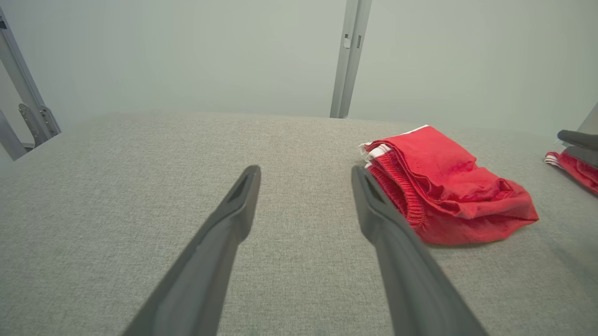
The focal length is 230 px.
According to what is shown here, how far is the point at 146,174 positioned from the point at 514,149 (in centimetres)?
61.9

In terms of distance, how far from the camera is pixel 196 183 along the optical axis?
270 millimetres

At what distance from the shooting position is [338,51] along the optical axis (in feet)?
2.26

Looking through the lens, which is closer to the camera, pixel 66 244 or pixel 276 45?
pixel 66 244

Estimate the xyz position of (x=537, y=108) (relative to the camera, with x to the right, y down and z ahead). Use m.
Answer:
(0.896, -0.196, 0.813)

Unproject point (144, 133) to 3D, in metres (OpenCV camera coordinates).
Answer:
(-0.249, -0.043, 0.365)

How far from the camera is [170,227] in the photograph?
0.22 meters

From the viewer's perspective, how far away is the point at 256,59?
2.277 feet

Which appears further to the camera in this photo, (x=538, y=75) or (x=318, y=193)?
(x=538, y=75)

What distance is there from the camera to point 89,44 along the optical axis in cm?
64.6

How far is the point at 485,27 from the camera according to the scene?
2.189 feet

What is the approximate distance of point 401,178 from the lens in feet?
0.75

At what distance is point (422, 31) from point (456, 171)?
1.985ft

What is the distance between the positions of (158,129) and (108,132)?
0.262 ft

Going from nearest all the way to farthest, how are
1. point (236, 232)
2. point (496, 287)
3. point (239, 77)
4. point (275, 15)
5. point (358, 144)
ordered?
point (236, 232)
point (496, 287)
point (358, 144)
point (275, 15)
point (239, 77)

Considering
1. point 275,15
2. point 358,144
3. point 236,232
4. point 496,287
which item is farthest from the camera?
point 275,15

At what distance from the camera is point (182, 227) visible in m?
0.22

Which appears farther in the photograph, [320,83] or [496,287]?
[320,83]

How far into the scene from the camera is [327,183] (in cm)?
28.5

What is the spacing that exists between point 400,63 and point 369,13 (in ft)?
0.60

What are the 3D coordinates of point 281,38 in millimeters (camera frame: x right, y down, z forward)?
(-51, -358, 663)

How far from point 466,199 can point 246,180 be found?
0.702ft

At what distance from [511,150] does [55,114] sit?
1.31 m
